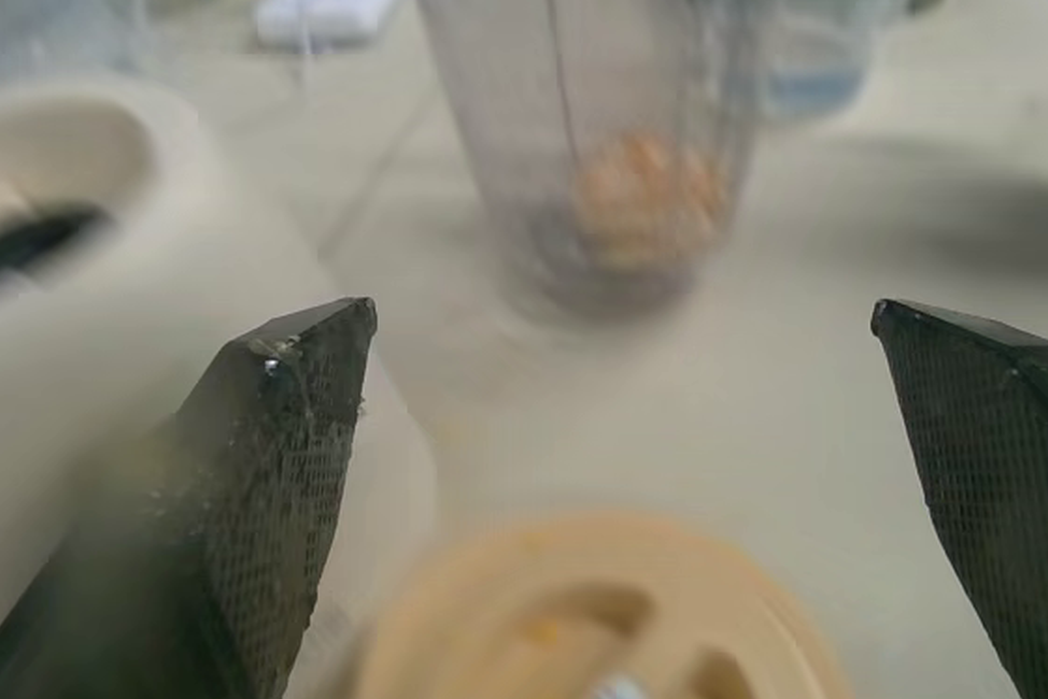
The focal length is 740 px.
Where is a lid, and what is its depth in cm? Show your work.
Location: (591, 610)
Endpoints: (387, 612), (800, 612)
Size in the image = 800 - 387 = 413 px
True size ≈ 10.8 cm
Distance = focal length · true size / size in the image = 740 · 10.8 / 413 = 19.4 cm
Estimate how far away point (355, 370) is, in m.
0.094
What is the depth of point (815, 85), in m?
0.401
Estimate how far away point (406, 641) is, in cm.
18.7
